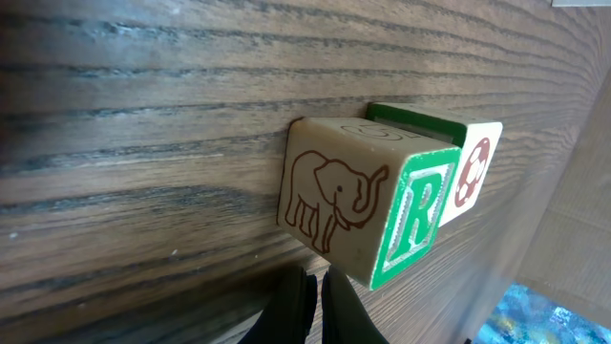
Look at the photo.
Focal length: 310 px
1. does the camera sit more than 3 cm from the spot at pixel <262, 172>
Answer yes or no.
Yes
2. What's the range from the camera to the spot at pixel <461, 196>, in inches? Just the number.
3.5
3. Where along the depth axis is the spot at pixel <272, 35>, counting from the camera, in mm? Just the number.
62
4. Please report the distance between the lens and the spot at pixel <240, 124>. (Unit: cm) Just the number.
6.4
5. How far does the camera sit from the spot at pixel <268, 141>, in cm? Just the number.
7.1
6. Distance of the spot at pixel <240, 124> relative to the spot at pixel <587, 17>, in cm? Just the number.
37.6
